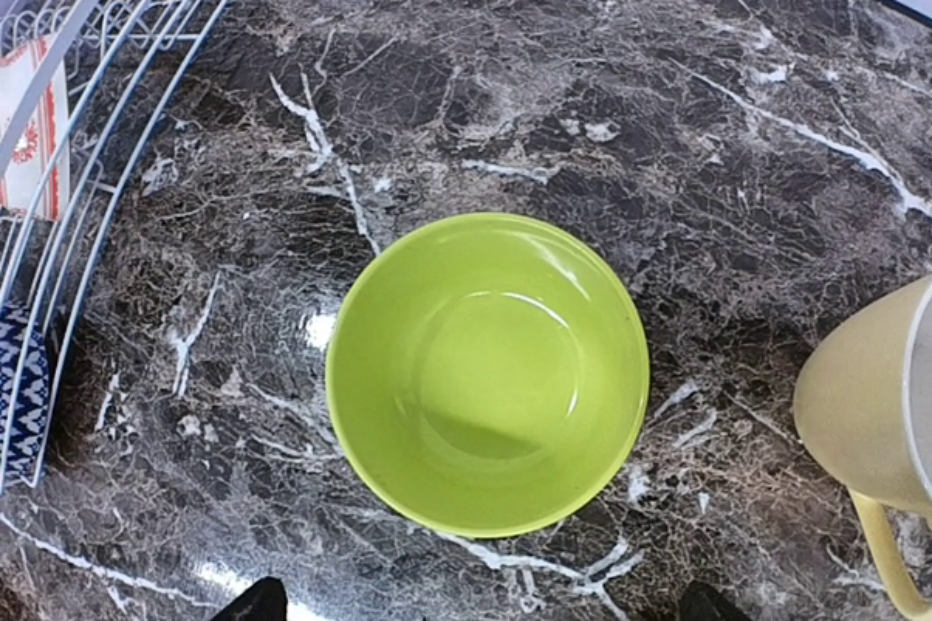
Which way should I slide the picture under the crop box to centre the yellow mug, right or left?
left
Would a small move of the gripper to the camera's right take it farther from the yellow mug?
no
